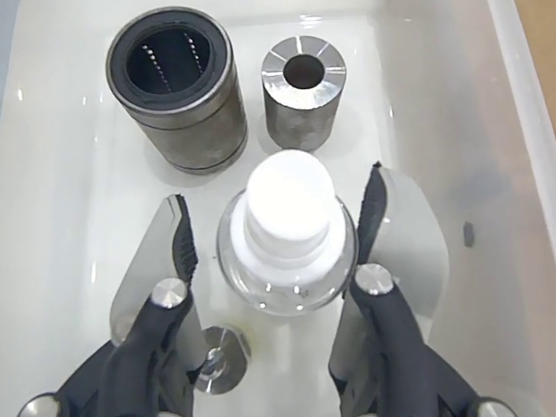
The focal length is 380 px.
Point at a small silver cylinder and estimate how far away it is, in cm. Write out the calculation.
Location: (302, 70)
Edge pixels: (263, 87), (340, 97)
Apparent size = √((340 − 263)² + (97 − 87)²) = 78 px
Physical size ≈ 3.4 cm
Depth = focal length × physical size / apparent size = 380 × 3.4 / 78 = 16.6 cm
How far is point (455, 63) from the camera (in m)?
0.148
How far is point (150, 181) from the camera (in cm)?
20.8
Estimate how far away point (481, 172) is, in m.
0.135
